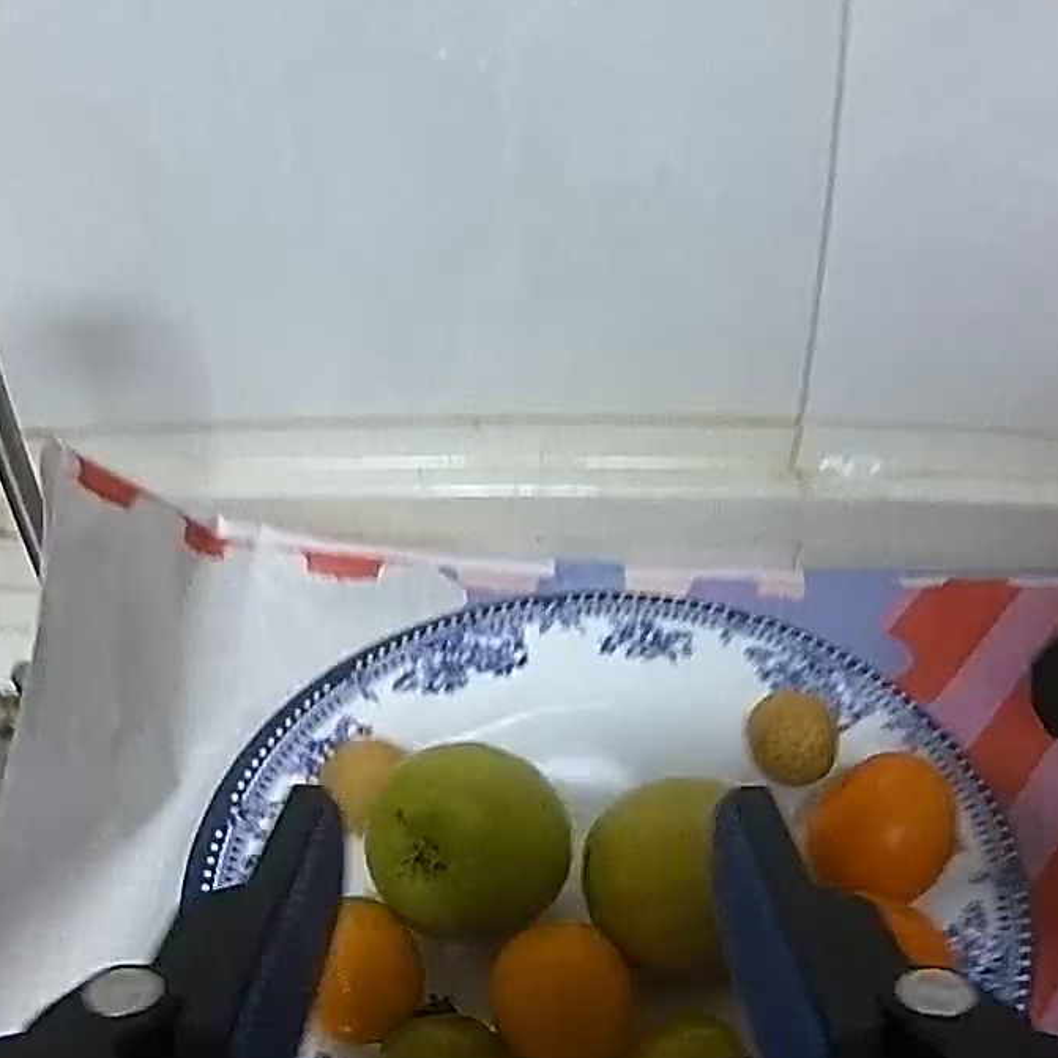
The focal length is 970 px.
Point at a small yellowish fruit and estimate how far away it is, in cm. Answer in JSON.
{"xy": [792, 737], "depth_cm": 26.3}
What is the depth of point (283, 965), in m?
0.090
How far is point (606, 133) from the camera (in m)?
0.263
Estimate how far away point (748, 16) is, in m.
0.238
